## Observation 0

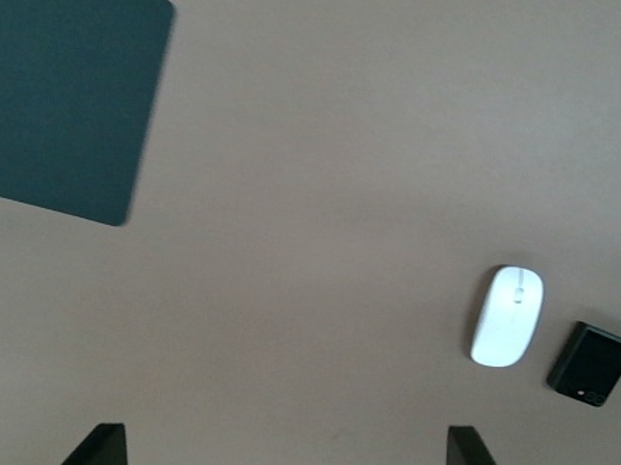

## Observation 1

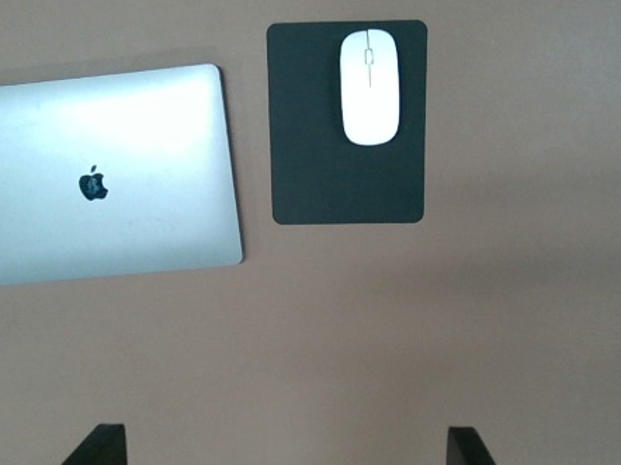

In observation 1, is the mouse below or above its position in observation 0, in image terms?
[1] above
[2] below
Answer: 1
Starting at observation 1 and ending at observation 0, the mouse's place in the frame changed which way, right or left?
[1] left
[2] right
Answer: 2
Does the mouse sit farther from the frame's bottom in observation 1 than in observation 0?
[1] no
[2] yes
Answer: 2
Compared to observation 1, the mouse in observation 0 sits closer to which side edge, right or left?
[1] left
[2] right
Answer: 2
